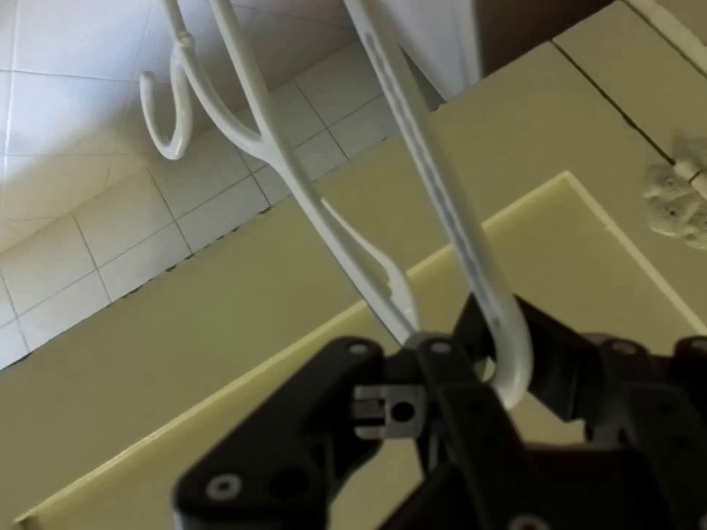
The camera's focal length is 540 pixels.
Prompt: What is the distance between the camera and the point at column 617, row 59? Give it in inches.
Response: 11.3 in

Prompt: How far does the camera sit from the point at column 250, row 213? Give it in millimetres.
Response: 665 mm

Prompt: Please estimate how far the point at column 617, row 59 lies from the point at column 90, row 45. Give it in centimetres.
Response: 48.3 cm

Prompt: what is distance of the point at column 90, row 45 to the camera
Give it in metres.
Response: 0.542 m

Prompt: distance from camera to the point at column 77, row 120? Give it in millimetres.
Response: 608 mm

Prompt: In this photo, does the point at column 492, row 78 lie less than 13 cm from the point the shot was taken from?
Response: No

